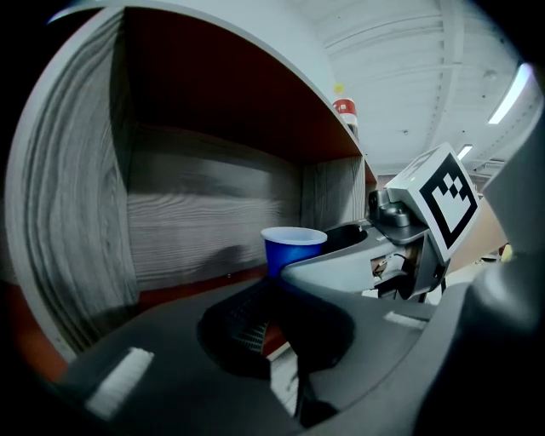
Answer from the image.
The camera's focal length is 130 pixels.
Which of the surface at (369, 153) or the cup at (293, 248) is the shorter distance from the camera?
A: the surface at (369, 153)
B: the cup at (293, 248)
=> B
How far does the camera sit from the surface at (285, 257)?
A: 0.071 m
B: 0.113 m
=> B
From where this photo was taken, how far away is the surface at (188, 290)?
A: 0.249 m
B: 0.131 m
=> B
Is the gap between the camera and the surface at (309, 201) smaller than 0.68 m?
A: Yes
B: No
=> A
What distance separates the surface at (191, 194) from the camera?
A: 0.085 m
B: 0.050 m
C: 0.029 m
D: 0.144 m
=> D
Which sits closer to the camera, the surface at (364, 139) or the surface at (158, 208), in this frame?
A: the surface at (364, 139)
B: the surface at (158, 208)
=> B
How far is the cup at (293, 248) to the surface at (191, 194)?
A: 0.061 m
B: 0.091 m
C: 0.204 m
D: 0.136 m
=> D
